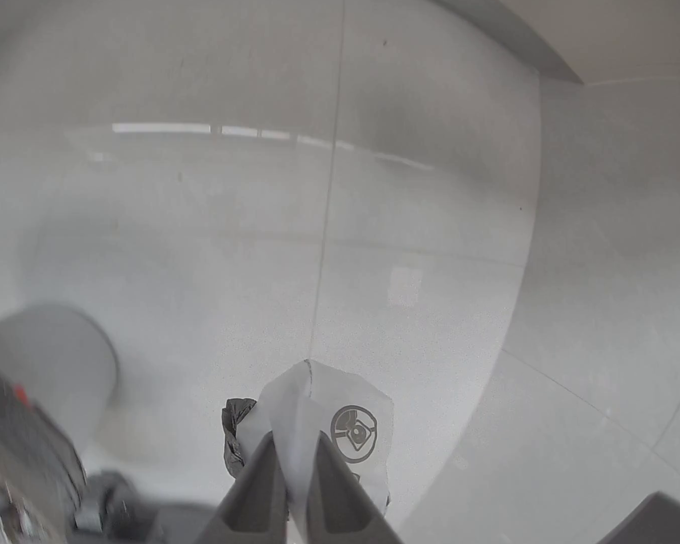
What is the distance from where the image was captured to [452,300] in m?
0.464

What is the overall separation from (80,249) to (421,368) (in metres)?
0.578

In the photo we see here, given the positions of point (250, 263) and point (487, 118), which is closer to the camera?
point (250, 263)

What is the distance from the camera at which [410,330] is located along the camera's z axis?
44.1 cm

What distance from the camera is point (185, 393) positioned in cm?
31.4

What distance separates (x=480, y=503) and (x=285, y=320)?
735mm

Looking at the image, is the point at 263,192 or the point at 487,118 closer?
the point at 263,192

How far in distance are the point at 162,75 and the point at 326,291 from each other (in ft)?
1.151

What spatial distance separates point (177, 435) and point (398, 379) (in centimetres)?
40.4

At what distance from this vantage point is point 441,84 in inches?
14.33

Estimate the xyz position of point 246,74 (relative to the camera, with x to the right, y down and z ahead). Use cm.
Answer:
(-10.1, -24.2, 26.2)

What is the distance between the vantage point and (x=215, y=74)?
0.248 meters

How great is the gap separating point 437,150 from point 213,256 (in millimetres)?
358

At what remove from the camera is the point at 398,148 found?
35.8 cm

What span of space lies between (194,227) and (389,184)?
26.5 centimetres

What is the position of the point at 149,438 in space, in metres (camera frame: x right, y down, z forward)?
(-0.304, 0.274, 0.303)

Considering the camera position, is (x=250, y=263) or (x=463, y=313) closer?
(x=250, y=263)

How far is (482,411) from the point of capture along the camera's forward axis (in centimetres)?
58.0

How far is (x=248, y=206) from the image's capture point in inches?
11.76

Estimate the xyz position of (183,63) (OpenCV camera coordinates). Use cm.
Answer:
(-17.2, -25.6, 22.9)

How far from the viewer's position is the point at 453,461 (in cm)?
62.1
